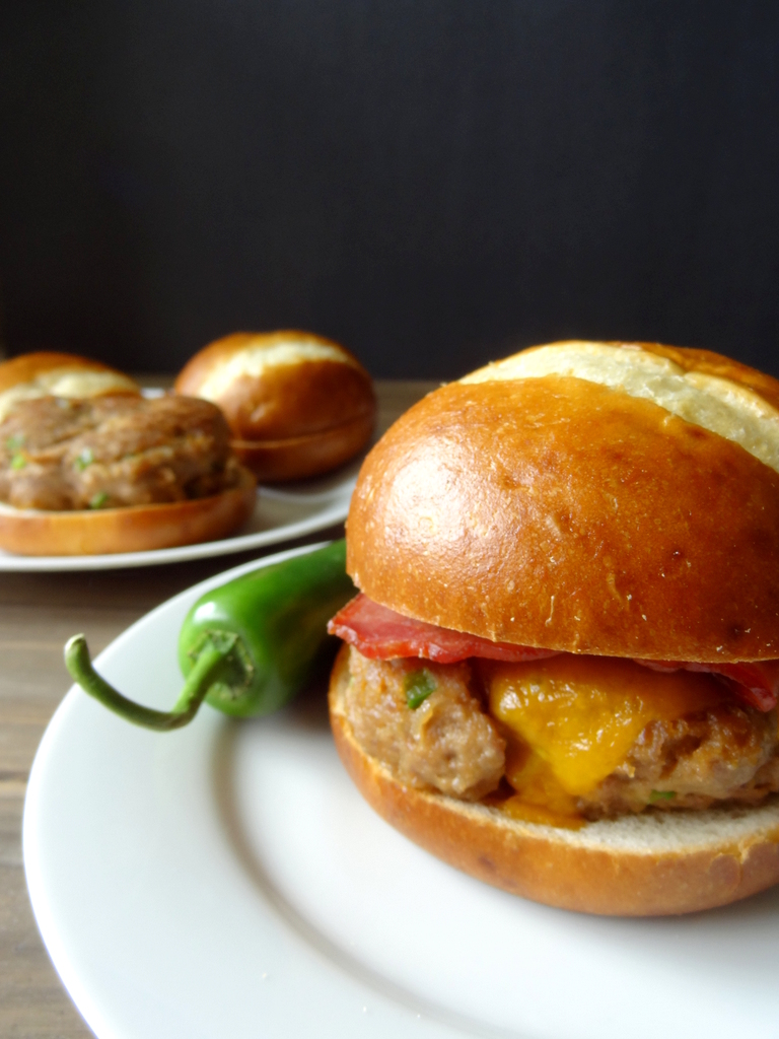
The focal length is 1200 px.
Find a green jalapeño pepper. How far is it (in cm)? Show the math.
Position in the image: (241, 642)
Opposite edges: (111, 708), (351, 584)
Size in the image = sqrt((351 - 111)^2 + (708 - 584)^2) = 270 px
Actual size: about 6.7 cm
Depth = focal length * actual size / size in the image = 1200 * 6.7 / 270 = 29.8 cm
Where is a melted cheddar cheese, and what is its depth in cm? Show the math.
Position in the image: (580, 722)
Opposite edges: (508, 753), (707, 675)
Size in the image = sqrt((707 - 508)^2 + (753 - 675)^2) = 214 px
Actual size: about 4.2 cm
Depth = focal length * actual size / size in the image = 1200 * 4.2 / 214 = 23.6 cm
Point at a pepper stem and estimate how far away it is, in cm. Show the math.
Position in the image: (137, 709)
Opposite edges: (73, 679), (210, 687)
Size in the image = sqrt((210 - 73)^2 + (687 - 679)^2) = 137 px
Actual size: about 3.0 cm
Depth = focal length * actual size / size in the image = 1200 * 3.0 / 137 = 26.3 cm
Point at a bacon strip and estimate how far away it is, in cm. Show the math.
Position in the image: (417, 637)
Opposite edges: (330, 622), (554, 655)
Size in the image = sqrt((554 - 330)^2 + (655 - 622)^2) = 226 px
Actual size: about 4.7 cm
Depth = focal length * actual size / size in the image = 1200 * 4.7 / 226 = 25.0 cm
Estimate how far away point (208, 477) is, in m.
0.41
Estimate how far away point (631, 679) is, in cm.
23.2
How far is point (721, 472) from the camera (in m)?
0.23
